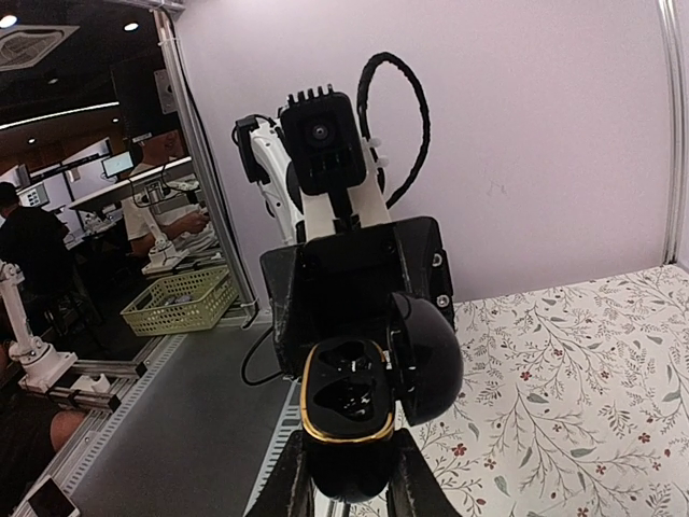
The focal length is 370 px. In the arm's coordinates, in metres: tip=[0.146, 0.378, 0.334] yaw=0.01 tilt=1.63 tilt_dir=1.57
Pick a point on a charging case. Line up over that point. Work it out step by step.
Charging case: pixel (345, 393)
Spot straight below the gripper: (351, 444)
Gap right in the picture ≈ 0.002 m
Gap up in the picture ≈ 0.001 m
Picture right, in the arm's axes = (cos(yaw), sin(yaw)) = (cos(0.01), sin(0.01)) = (1.000, 0.010)
Picture up, in the arm's axes = (-sin(yaw), cos(yaw)) = (-0.010, 1.000)
Move = gap right × picture right + gap up × picture up = 0.002 × (1.000, 0.010) + 0.001 × (-0.010, 1.000) = (0.002, 0.001) m
New position = tip + move = (0.146, 0.378) + (0.002, 0.001) = (0.148, 0.379) m
Distance to move = √(0.002² + 0.001²) = 0.002 m
Lined up already (within 0.02 m)? 0.002 < 0.02, so yes
